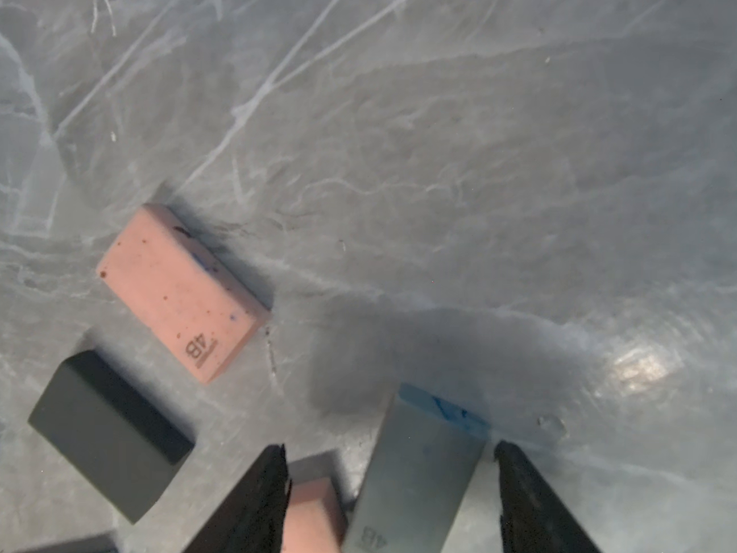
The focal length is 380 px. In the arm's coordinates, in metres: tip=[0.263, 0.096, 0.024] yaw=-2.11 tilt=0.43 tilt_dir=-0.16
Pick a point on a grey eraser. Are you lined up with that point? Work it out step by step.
Grey eraser: at (413, 494)
Where the gripper would land: (398, 453)
Error right in the picture ≈ 0.004 m
Error up in the picture ≈ -0.010 m
Picture right, in the arm's axes = (cos(yaw), sin(yaw)) = (cos(-2.11), sin(-2.11)) = (-0.513, -0.858)
Picture up, in the arm's axes = (-sin(yaw), cos(yaw)) = (0.858, -0.513)
Move = error right × picture right + error up × picture up = 0.004 × (-0.513, -0.858) + (-0.010) × (0.858, -0.513) = (-0.011, 0.002) m
Goal = tip + move = (0.263, 0.096) + (-0.011, 0.002) = (0.252, 0.098) m
Length of the move = √((-0.011)² + 0.002²) = 0.011 m
Lined up (within 0.02 m)? 0.011 < 0.02, so yes
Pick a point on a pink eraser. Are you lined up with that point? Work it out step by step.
Pink eraser: at (314, 537)
Where the gripper would land: (398, 453)
Error right in the picture ≈ -0.024 m
Error up in the picture ≈ -0.025 m
Picture right, in the arm's axes = (cos(yaw), sin(yaw)) = (cos(-2.11), sin(-2.11)) = (-0.513, -0.858)
Picture up, in the arm's axes = (-sin(yaw), cos(yaw)) = (0.858, -0.513)
Move = error right × picture right + error up × picture up = -0.024 × (-0.513, -0.858) + (-0.025) × (0.858, -0.513) = (-0.009, 0.033) m
Goal = tip + move = (0.263, 0.096) + (-0.009, 0.033) = (0.254, 0.129) m
Length of the move = √((-0.009)² + 0.033²) = 0.034 m
Lined up (within 0.02 m)? 0.034 ≥ 0.02, so no
